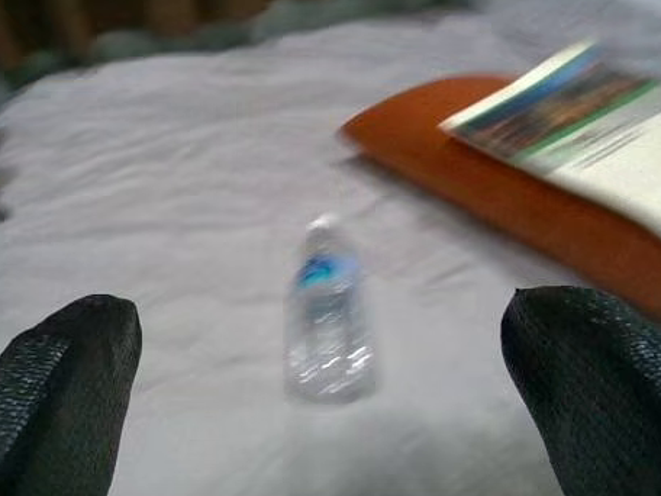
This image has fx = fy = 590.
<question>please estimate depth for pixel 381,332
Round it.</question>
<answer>0.52m</answer>
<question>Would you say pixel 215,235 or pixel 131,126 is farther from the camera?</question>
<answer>Pixel 131,126</answer>
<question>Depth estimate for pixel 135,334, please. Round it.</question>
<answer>0.10m</answer>
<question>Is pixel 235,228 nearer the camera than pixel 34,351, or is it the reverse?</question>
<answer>Pixel 34,351</answer>
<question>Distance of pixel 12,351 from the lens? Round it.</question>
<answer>0.07m</answer>
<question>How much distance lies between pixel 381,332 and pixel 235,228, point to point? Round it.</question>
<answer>0.22m</answer>
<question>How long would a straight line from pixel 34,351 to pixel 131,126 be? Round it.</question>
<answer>0.89m</answer>
